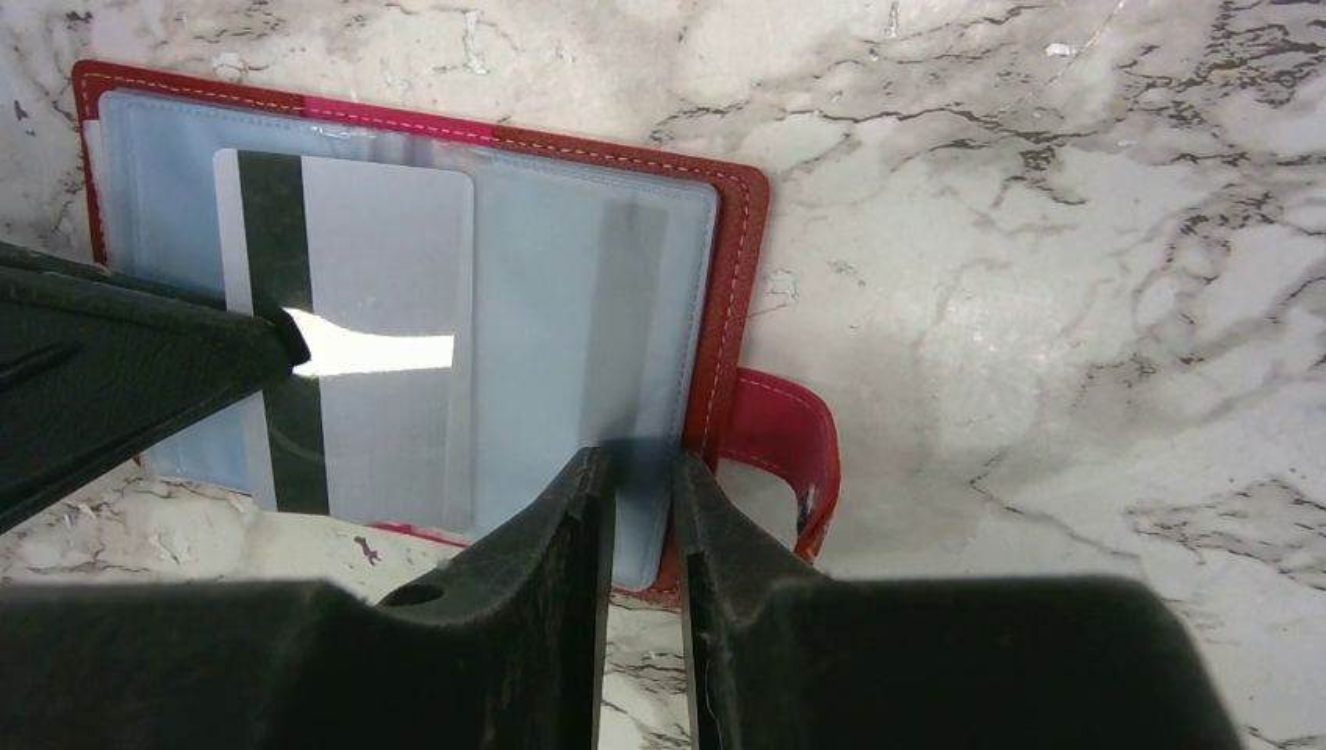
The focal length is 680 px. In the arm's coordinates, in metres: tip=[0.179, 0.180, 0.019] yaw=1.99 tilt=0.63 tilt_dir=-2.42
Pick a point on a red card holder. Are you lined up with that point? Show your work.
Red card holder: at (757, 421)
Where the gripper would land, going straight down: (653, 450)
Error right in the image ~ 0.024 m
Error up in the image ~ 0.009 m
Image right, in the arm's axes = (cos(yaw), sin(yaw)) = (cos(1.99), sin(1.99)) = (-0.407, 0.913)
Image up, in the arm's axes = (-sin(yaw), cos(yaw)) = (-0.913, -0.407)
Move = error right * image right + error up * image up = 0.024 * (-0.407, 0.913) + 0.009 * (-0.913, -0.407) = (-0.018, 0.018) m
New position = tip + move = (0.179, 0.180) + (-0.018, 0.018) = (0.161, 0.198) m
Length of the move = sqrt((-0.018)**2 + 0.018**2) = 0.025 m
Lined up (within 0.02 m)? 0.025 >= 0.02, so no
